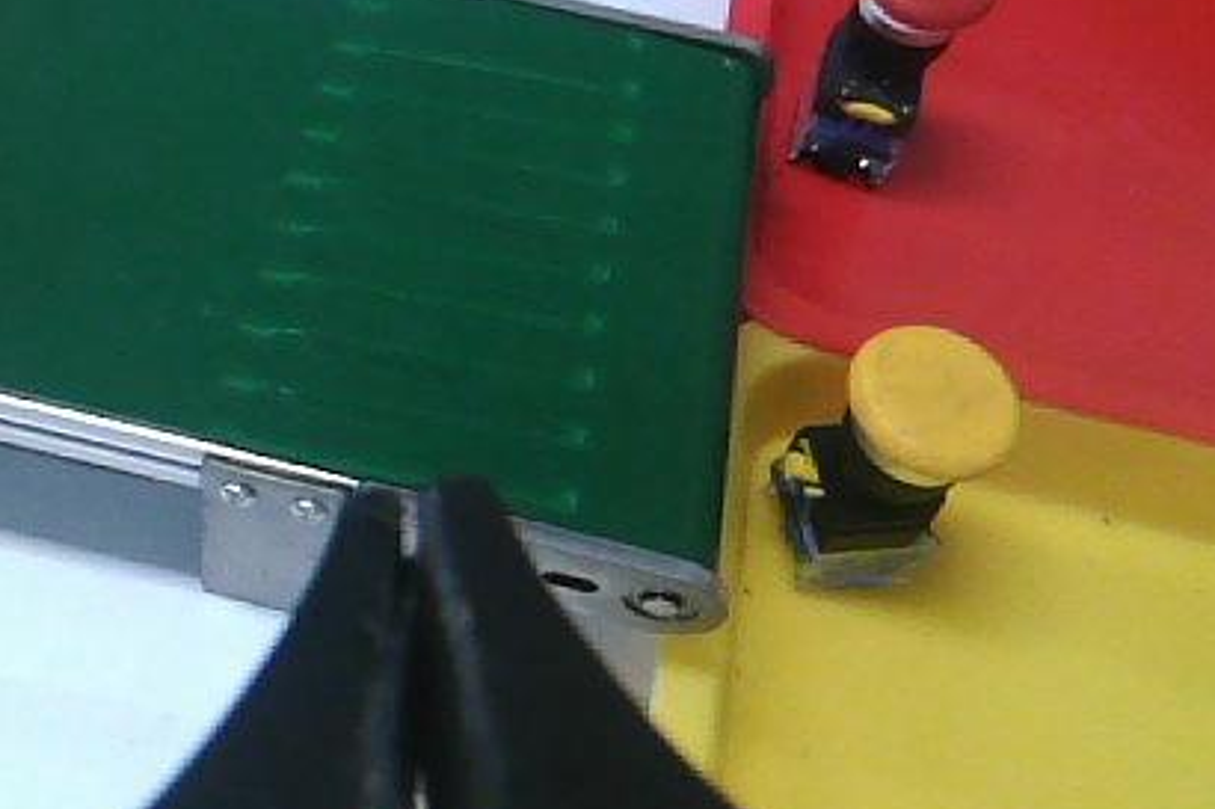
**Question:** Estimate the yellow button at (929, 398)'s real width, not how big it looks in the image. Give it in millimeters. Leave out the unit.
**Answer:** 36

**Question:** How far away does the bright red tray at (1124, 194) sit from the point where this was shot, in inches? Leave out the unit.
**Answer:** 18.1

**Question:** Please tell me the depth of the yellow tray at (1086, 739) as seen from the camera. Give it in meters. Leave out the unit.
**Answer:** 0.356

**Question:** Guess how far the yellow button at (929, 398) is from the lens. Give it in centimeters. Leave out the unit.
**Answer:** 32.1

